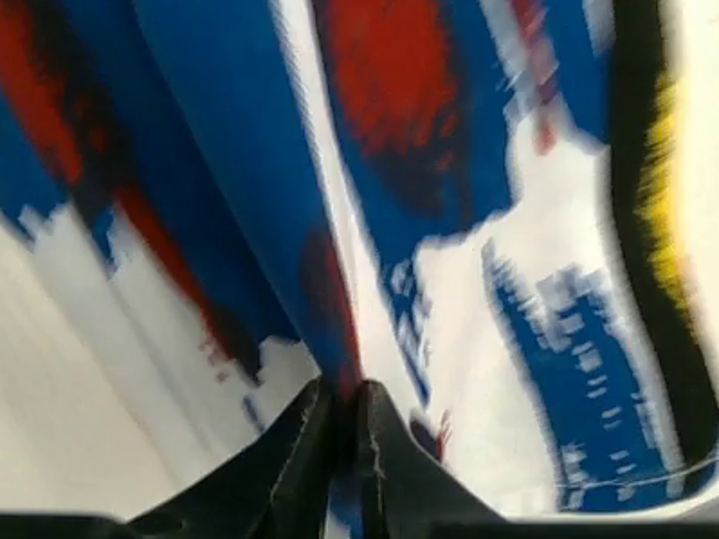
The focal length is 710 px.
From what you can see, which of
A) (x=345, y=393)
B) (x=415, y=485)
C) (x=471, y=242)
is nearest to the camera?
(x=415, y=485)

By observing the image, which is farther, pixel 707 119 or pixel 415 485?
pixel 707 119

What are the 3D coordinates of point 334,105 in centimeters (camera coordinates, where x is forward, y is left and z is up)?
(16.9, 0.6, 3.8)

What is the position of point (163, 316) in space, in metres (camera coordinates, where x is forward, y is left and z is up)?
(0.183, 0.051, -0.012)

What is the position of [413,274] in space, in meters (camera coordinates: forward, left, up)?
(0.190, -0.014, -0.002)

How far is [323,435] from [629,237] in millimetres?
130

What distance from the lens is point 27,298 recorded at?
0.176m

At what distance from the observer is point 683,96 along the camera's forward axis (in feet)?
0.633

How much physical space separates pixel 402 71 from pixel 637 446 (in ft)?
0.484

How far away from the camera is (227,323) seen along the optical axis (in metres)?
0.186

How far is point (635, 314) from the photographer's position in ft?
0.697

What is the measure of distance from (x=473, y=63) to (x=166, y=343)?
105 millimetres

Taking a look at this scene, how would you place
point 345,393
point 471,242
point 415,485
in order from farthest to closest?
point 471,242 > point 345,393 > point 415,485

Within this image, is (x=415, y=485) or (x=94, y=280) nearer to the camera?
(x=415, y=485)

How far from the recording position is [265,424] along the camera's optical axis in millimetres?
198

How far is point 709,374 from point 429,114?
13.3 cm

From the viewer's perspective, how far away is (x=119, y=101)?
16.3cm

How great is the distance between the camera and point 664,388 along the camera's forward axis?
22.5 centimetres

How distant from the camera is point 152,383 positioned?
7.46 inches

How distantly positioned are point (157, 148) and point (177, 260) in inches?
1.10

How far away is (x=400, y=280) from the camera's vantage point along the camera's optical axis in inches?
7.45

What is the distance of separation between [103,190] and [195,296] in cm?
3.4
